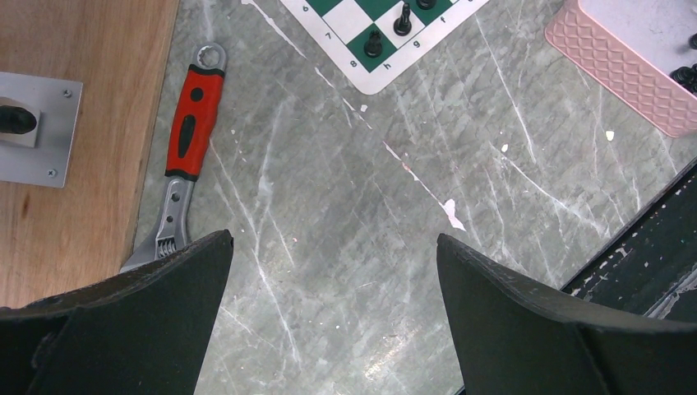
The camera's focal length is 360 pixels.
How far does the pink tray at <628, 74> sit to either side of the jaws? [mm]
Right: 261 mm
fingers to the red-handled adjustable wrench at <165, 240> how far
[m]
Roughly 0.236 m
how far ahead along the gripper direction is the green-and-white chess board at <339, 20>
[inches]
Roughly 10.9 in
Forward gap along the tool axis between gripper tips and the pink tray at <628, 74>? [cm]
Roughly 21.3 cm
